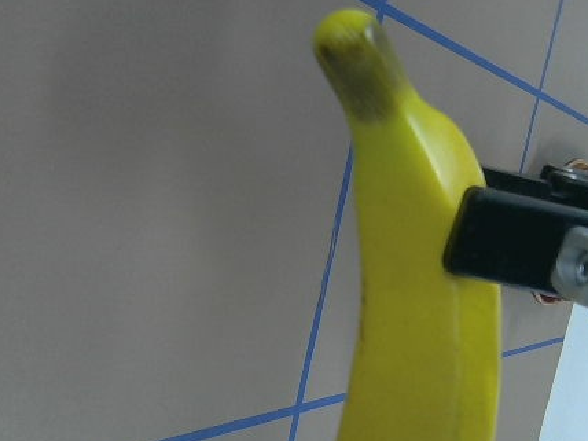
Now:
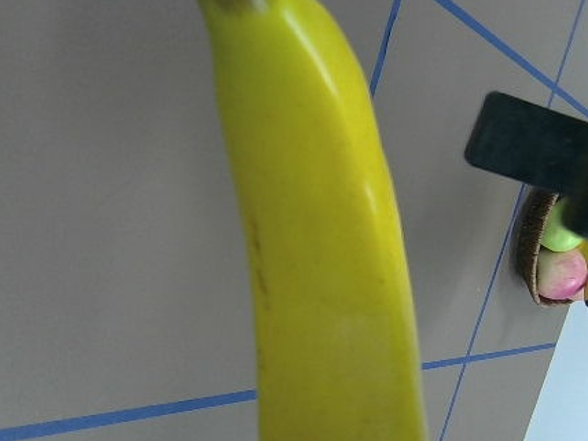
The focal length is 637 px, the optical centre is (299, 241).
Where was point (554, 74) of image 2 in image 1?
[537, 81]
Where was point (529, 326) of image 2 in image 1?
[535, 323]
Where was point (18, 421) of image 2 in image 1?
out of view
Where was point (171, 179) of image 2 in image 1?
[174, 226]
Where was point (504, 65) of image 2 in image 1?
[487, 79]
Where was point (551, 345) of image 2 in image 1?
[559, 340]
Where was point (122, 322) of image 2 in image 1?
[139, 362]
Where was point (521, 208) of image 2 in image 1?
hidden
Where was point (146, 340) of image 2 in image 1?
[162, 376]
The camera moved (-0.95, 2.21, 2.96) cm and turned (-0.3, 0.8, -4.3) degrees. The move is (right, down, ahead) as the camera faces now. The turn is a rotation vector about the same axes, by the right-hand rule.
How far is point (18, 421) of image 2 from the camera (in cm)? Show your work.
In image 1: out of view, so can't triangulate
Estimated depth ≈ 41.1 cm
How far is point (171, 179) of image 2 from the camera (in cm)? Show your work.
In image 1: (174, 226)
Lens distortion: small
With the camera's turn undone = (174, 226) rotated by (0.3, -0.8, 4.3) degrees = (166, 213)
Shift in y = 213 - 179 = 34 px
Pixels from centre = 213 - 241 = -28 px
Depth = (focal length * move down - pixels from centre * move ahead) / shift = (637 * 2.21 - (-28) * 2.96) / 34 = (1407.77 - (-82.88)) / 34 = 1490.65 / 34 = 43.8 cm
